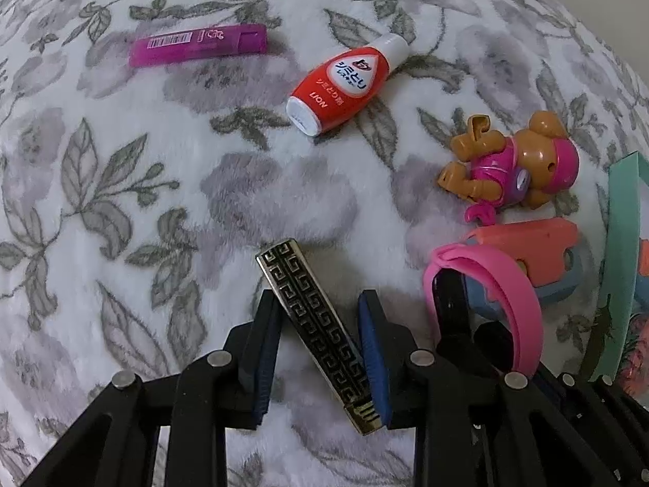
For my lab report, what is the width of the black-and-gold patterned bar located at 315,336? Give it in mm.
I'd put it at 16 mm.
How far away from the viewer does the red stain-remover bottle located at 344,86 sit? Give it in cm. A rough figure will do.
Its depth is about 13 cm.
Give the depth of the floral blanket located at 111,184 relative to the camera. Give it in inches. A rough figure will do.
About 5 in from the camera.
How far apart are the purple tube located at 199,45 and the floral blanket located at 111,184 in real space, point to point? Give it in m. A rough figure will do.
They're about 0.09 m apart.
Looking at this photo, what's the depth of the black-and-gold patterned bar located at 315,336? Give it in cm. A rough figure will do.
It's roughly 11 cm from the lens.
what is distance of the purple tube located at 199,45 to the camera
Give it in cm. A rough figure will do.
I'd say 15 cm.
